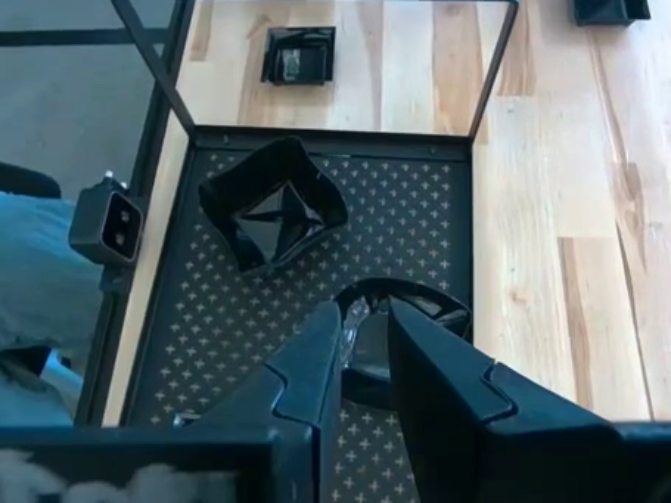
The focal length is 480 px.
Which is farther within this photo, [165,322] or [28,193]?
[28,193]

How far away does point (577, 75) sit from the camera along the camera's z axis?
1.333 ft

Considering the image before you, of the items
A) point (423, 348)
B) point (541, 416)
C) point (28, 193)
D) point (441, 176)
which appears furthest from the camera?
point (28, 193)

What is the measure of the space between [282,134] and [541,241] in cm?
22.2

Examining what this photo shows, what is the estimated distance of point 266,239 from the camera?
36.4cm

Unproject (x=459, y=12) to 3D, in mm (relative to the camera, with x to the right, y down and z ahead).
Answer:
(115, -221, 441)

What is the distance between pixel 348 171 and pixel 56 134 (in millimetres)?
1403

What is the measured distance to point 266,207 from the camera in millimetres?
373

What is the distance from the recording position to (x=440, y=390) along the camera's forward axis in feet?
0.247

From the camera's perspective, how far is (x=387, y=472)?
1.002ft

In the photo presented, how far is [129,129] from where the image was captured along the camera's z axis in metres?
1.429

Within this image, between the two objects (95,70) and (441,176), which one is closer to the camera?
(441,176)

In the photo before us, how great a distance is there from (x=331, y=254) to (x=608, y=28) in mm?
322

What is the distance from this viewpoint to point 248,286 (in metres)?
0.357

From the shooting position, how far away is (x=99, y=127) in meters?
1.444

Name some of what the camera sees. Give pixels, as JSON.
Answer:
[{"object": "rounded plate", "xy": [426, 304]}]

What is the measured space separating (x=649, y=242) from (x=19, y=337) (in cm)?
67.7

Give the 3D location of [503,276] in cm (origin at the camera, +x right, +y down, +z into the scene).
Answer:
(12.1, 1.8, 34.7)
